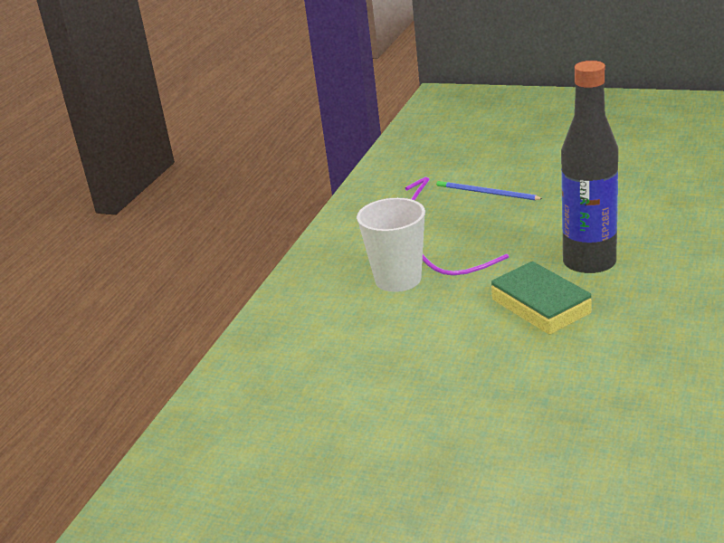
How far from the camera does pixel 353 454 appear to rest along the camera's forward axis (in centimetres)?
93.8

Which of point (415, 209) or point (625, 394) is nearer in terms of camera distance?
point (625, 394)

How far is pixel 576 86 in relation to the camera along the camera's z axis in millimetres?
1065

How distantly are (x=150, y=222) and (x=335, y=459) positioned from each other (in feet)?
6.486

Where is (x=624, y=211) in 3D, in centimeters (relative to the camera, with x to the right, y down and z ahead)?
(32.1, -7.3, 126.2)

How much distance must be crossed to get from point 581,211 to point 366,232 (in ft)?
0.763

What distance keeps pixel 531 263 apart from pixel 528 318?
8.0 centimetres

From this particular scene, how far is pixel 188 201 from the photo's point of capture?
113.89 inches

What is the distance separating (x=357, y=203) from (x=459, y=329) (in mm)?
331

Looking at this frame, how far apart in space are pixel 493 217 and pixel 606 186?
211 millimetres

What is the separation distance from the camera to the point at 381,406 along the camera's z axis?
992 mm

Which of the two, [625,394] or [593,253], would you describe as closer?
[625,394]

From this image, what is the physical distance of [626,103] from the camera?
60.52 inches

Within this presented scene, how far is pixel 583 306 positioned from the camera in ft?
3.514

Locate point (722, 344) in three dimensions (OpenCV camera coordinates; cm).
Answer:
(35.4, 7.2, 101.5)

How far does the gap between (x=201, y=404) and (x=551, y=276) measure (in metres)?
0.392

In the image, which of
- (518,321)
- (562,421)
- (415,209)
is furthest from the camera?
(415,209)

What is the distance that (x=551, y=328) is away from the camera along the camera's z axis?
41.57 inches

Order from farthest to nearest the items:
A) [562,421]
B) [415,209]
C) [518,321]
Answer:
[415,209] > [518,321] > [562,421]

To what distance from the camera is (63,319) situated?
95.57 inches

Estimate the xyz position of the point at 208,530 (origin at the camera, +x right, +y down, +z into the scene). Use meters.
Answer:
(-0.130, 0.220, 0.876)

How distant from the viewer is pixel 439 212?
1314 mm

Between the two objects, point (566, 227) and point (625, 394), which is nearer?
point (625, 394)
